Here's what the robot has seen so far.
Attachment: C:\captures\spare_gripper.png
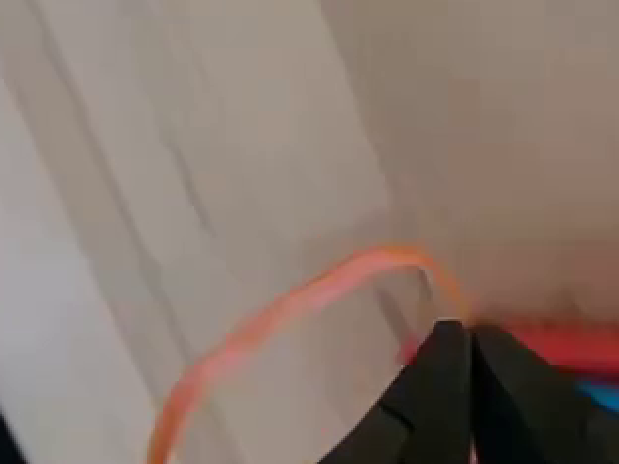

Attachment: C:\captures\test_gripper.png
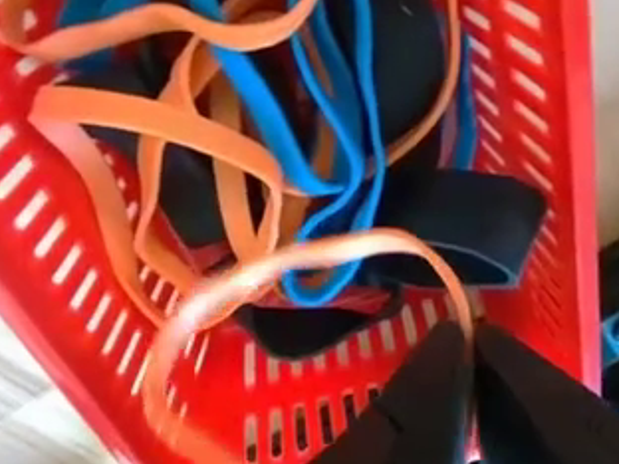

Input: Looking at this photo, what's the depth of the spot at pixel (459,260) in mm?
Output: 135 millimetres
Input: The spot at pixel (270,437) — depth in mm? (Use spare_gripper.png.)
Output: 252 millimetres
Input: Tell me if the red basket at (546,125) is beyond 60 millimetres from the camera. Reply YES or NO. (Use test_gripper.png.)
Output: YES
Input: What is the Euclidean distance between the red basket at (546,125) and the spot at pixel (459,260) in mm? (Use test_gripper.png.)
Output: 34 millimetres
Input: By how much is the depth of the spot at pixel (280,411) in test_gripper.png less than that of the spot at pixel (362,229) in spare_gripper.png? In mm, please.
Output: 40 millimetres
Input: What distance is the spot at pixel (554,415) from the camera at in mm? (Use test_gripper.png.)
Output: 69 millimetres
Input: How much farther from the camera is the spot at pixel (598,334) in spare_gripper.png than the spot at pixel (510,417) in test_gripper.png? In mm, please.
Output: 124 millimetres
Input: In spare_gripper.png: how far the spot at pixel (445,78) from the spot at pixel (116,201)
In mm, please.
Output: 127 millimetres
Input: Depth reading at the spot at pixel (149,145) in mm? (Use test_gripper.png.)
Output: 137 millimetres
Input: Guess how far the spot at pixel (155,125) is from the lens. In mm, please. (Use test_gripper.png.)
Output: 130 millimetres
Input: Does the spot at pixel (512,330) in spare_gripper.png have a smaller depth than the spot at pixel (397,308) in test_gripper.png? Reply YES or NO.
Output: NO
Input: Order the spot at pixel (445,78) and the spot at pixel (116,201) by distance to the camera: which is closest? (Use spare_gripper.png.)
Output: the spot at pixel (445,78)
